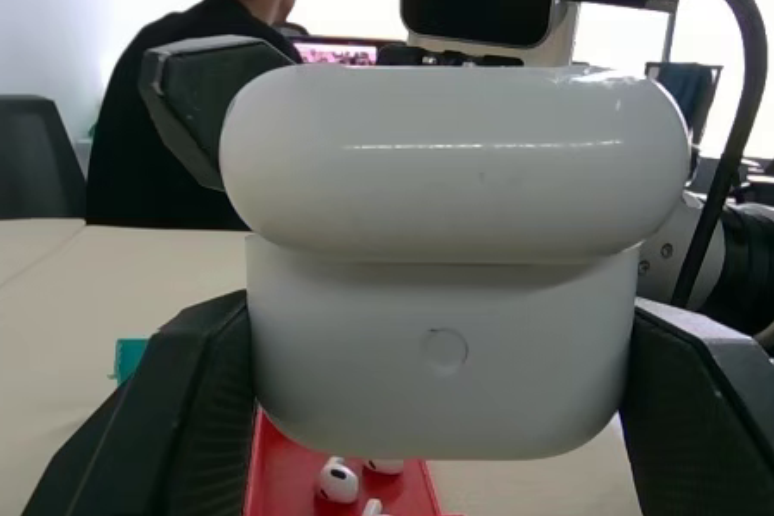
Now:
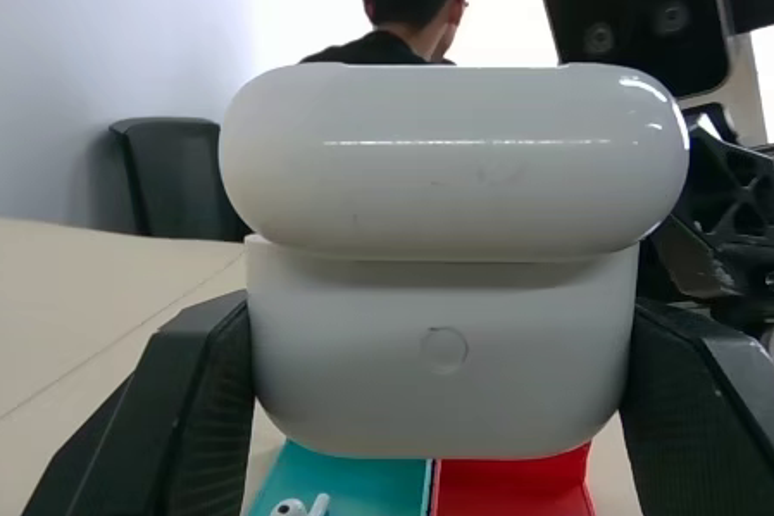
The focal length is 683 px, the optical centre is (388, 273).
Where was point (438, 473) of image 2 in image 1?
hidden
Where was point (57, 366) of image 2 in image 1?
out of view
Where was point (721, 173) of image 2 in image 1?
hidden
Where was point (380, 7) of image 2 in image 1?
out of view
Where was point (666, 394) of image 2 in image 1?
on the gripper
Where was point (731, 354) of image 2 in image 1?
on the gripper
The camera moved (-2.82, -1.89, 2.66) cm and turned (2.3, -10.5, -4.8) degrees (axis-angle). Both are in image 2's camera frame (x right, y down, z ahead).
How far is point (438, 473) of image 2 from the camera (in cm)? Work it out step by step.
Match in image 1: hidden, so can't triangulate
Depth ≈ 35.7 cm
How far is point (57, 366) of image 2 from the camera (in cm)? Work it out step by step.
Match in image 1: out of view, so can't triangulate
Depth ≈ 47.0 cm
